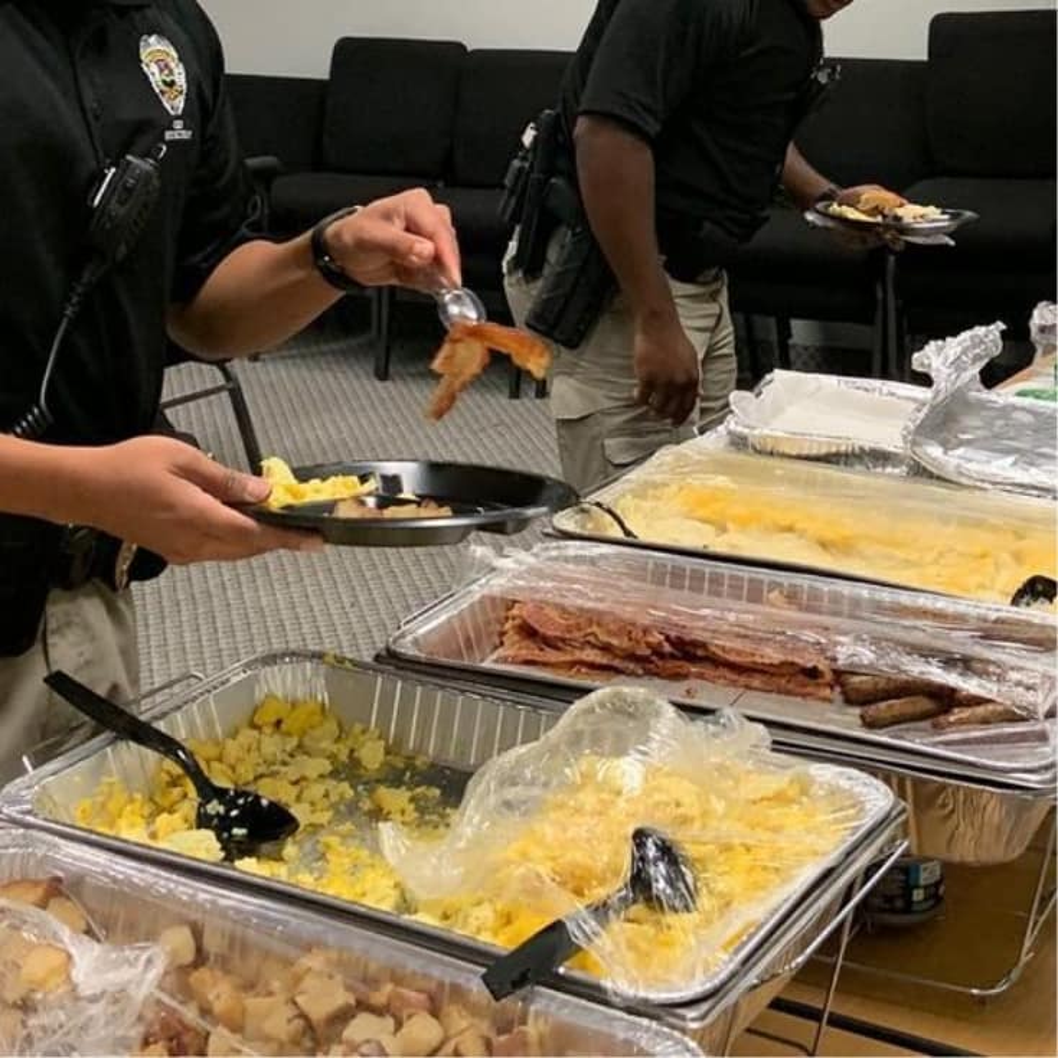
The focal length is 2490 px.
Operator: For this image, is the camera closer to the black serving spoon at 215,799 or not, when compared with the aluminum foil pan at 826,420? Return JSON.
Robot: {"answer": true}
Operator: Which one's further back, point 1014,892 or point 957,568? Return JSON.
Robot: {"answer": "point 957,568"}
Operator: Can you tell how far the small black plate at 427,483 is from the camera? (in m) Return JSON.
Robot: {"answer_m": 1.92}
